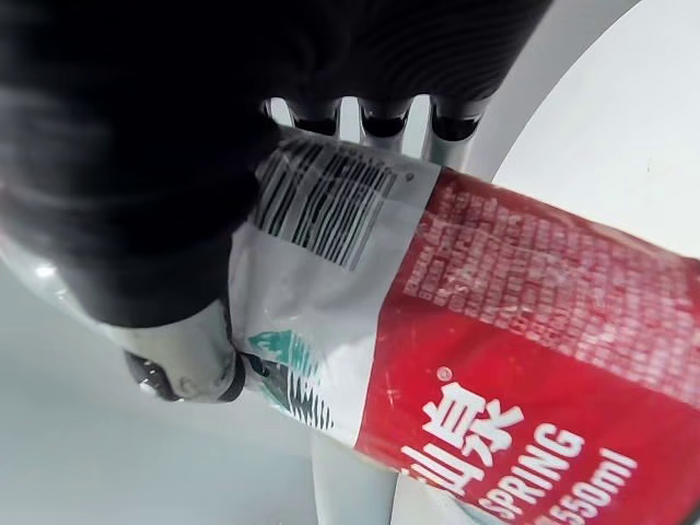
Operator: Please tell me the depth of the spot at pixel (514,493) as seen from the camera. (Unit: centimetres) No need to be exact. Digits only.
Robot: 8
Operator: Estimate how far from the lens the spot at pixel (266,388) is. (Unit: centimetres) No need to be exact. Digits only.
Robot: 9
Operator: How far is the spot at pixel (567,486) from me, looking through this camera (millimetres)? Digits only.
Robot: 71
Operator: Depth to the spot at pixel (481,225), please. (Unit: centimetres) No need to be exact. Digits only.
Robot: 8
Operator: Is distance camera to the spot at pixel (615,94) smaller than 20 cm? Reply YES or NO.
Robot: NO
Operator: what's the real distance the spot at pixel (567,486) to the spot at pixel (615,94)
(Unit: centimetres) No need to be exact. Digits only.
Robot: 44
